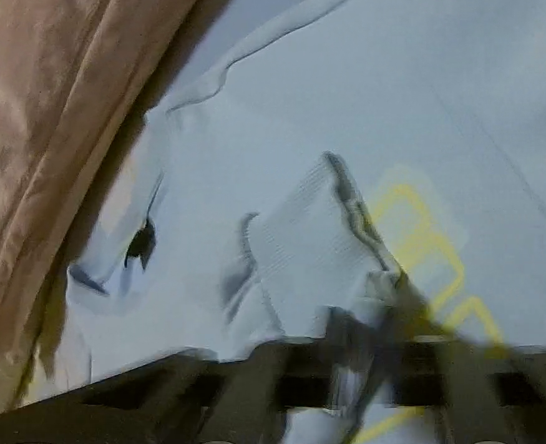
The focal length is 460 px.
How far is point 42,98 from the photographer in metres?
0.359

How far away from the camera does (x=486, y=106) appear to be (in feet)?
0.460

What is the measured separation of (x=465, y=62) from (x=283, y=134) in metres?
0.101

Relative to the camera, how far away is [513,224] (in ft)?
0.411

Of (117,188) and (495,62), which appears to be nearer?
(495,62)

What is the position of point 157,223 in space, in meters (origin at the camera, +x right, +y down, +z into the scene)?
(-0.083, 0.002, 0.328)

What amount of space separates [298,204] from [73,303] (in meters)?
0.312

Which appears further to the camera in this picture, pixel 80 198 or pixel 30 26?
pixel 80 198

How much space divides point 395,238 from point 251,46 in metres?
0.164

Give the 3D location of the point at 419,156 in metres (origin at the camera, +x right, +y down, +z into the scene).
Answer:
(0.052, -0.023, 0.159)

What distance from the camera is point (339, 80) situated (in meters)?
0.201

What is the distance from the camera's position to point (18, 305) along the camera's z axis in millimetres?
525

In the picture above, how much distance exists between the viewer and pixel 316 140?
0.206 meters

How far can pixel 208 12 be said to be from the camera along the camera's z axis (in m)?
0.326

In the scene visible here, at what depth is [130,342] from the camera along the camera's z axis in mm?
342

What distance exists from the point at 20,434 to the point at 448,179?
14.1 cm

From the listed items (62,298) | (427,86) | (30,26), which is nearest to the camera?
(427,86)

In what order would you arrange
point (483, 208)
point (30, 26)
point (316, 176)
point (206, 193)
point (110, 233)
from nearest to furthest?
1. point (483, 208)
2. point (316, 176)
3. point (206, 193)
4. point (30, 26)
5. point (110, 233)

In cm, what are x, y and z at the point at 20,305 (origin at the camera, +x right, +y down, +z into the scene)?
(-32.5, 10.7, 52.5)

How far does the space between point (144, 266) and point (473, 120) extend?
0.262m

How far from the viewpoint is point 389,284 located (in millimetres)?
153

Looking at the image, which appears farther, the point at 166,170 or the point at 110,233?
the point at 110,233

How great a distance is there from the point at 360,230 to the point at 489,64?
7.8cm
